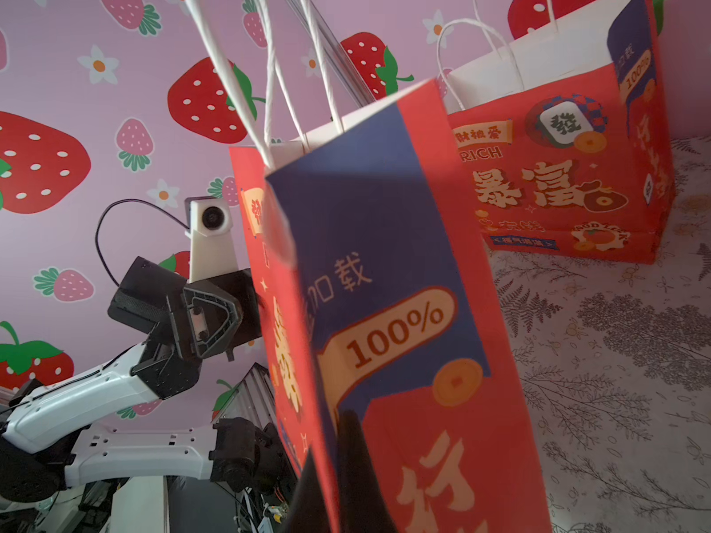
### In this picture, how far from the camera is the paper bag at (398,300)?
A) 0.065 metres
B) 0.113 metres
B

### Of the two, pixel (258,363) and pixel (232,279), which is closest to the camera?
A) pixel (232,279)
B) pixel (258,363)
A

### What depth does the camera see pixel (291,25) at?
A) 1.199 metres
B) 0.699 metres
B

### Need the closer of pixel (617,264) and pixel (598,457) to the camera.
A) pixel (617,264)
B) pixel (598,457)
B

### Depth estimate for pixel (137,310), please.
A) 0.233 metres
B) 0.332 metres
B

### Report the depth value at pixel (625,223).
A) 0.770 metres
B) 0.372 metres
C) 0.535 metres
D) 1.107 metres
B

